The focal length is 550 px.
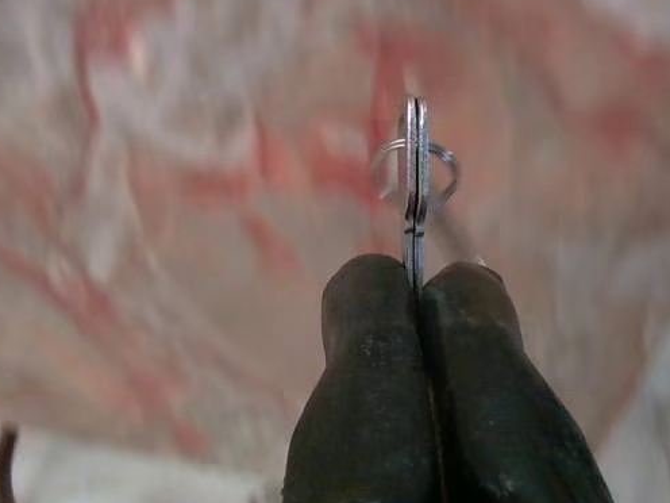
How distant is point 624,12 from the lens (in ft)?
0.633

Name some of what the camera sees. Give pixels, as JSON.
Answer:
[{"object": "key", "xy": [414, 181]}]

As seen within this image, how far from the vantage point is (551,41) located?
20.6 centimetres

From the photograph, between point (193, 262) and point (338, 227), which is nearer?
point (338, 227)

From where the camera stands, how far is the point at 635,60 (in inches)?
7.95

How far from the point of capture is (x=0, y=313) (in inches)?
17.68

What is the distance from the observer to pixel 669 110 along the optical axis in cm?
20.9

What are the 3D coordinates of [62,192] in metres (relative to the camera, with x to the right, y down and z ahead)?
(-0.161, -0.034, 0.336)

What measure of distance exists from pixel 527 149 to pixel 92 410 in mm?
466

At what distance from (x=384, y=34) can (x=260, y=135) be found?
0.080 m

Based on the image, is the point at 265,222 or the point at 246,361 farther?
the point at 246,361

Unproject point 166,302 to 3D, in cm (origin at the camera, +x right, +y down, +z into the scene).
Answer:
(-11.4, 3.5, 38.0)

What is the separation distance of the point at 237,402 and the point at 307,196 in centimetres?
22.5

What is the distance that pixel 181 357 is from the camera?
0.422 m

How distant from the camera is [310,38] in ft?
0.763

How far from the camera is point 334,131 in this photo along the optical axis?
0.845 ft

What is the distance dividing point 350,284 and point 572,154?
0.181m

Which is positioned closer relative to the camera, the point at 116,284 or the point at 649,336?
the point at 649,336
